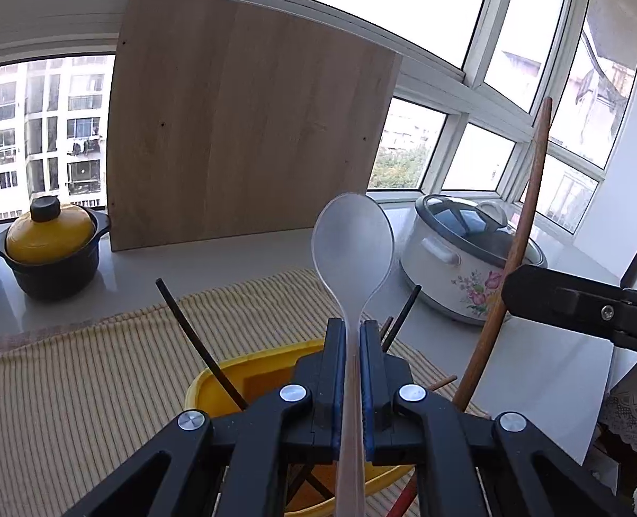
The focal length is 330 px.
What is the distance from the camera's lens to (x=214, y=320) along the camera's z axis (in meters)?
0.409

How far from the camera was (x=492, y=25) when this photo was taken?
732mm

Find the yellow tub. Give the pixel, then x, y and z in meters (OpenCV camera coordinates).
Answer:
[213, 382], at (-0.070, 0.082, 0.197)

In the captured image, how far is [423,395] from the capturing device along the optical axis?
7.8cm

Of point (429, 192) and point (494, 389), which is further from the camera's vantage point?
point (429, 192)

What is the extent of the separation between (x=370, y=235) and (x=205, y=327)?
12.59 inches

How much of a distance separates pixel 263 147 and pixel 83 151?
0.338 meters

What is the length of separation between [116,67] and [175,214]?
0.263m

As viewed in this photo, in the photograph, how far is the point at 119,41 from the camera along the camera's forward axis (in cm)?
31.4

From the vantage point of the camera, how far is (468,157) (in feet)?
3.859

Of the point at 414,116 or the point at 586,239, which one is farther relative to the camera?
the point at 586,239

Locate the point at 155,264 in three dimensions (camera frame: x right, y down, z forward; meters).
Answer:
(-0.263, 0.012, 0.479)

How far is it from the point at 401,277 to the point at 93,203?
61.5 cm

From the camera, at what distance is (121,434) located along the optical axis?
0.245 metres

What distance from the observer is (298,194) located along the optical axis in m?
0.644

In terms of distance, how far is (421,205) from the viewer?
55.5 centimetres

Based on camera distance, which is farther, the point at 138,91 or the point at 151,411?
the point at 138,91

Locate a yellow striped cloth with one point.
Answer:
(57, 388)

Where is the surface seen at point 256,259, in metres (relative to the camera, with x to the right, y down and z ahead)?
(-0.109, 0.002, 0.561)

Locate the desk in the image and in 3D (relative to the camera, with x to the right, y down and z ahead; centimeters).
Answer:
[549,368], at (42.1, 21.1, 47.1)
